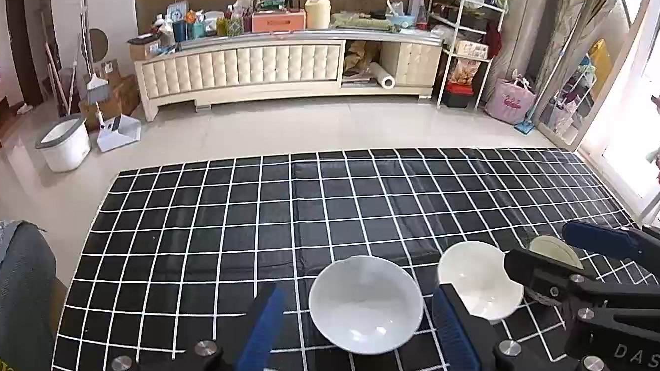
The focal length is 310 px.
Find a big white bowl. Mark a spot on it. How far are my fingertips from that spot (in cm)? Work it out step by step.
Where the fingertips would meet: at (355, 287), depth ≈ 13.1 cm
Big white bowl: at (364, 301), depth ≈ 33.5 cm
Ahead = object depth - fingertip depth = 33.5 - 13.1 = 20.4 cm
Right of the fingertips ≈ 1.0 cm
Down from the fingertips ≈ 7.1 cm
Distance = √(ahead² + right² + down²) = √(20.4² + 1.0² + 7.1²) = 21.6 cm
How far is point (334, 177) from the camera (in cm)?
51.7
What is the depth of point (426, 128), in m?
1.580
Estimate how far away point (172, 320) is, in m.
0.301
